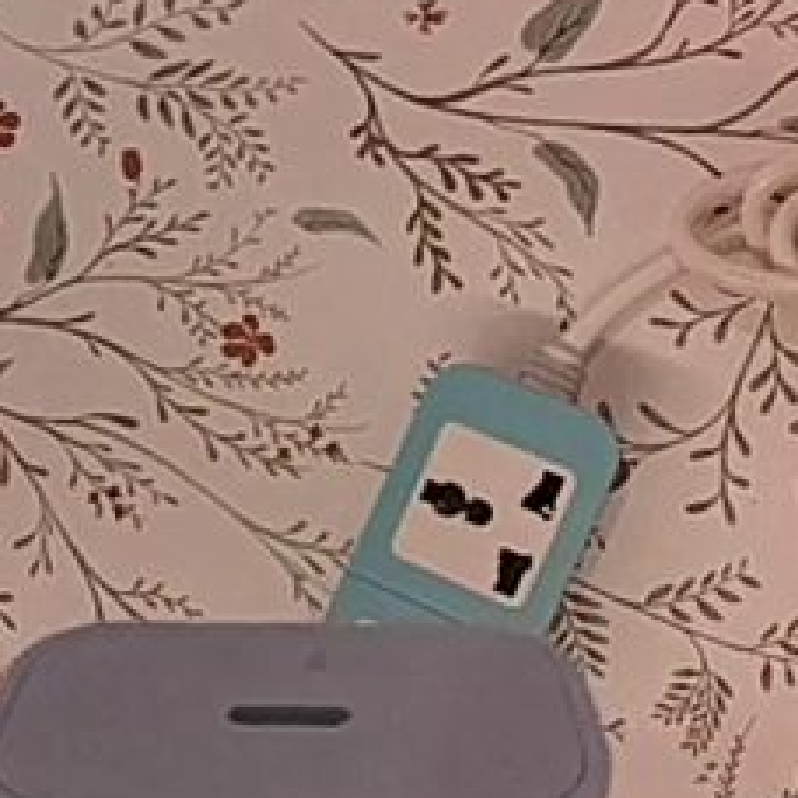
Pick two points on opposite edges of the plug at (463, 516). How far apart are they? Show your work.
Actual size ~ 4.8 cm
Endpoints: (387, 483), (576, 566)
Apparent size = sqrt((576 - 387)**2 + (566 - 483)**2) = 206 px
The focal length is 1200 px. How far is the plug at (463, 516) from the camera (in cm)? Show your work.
Distance = focal length * actual size / apparent size = 1200 * 4.8 / 206 = 28.0 cm
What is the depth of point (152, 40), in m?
0.35
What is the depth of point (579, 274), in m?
0.30
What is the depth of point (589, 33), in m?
0.31
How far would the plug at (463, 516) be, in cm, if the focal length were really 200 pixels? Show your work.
Distance = focal length * actual size / apparent size = 200 * 4.8 / 206 = 4.7 cm
